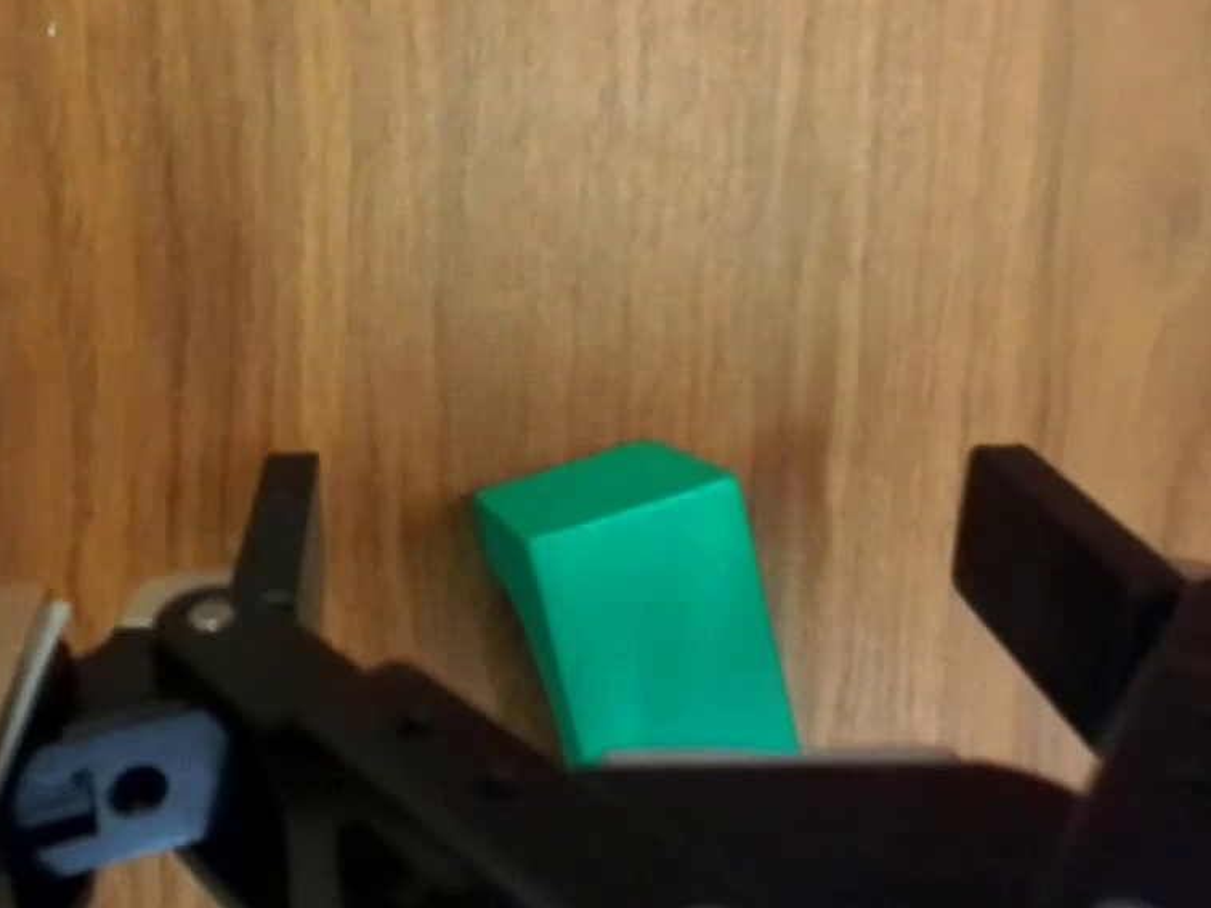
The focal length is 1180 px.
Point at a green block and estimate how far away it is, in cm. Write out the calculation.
Location: (615, 536)
Opposite edges: (530, 640), (761, 587)
Apparent span = √((761 - 530)² + (640 - 587)²) = 237 px
Real span ≈ 3.3 cm
Distance from the camera = focal length · real span / apparent span = 1180 · 3.3 / 237 = 16.4 cm
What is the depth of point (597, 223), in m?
0.18
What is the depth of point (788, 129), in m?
0.19
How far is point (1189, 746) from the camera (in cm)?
8.7
